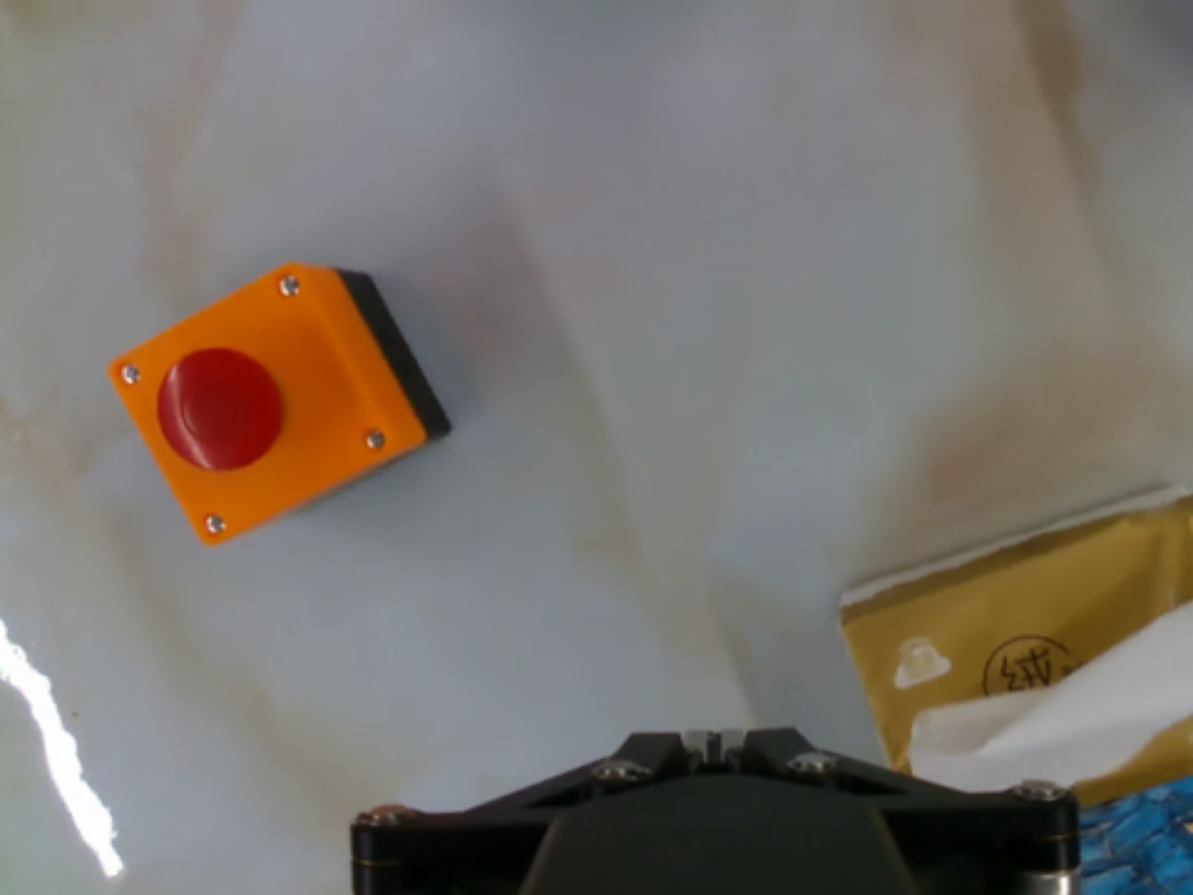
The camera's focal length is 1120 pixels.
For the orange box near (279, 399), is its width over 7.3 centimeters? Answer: Yes
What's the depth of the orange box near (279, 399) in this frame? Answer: Roughly 15 inches.
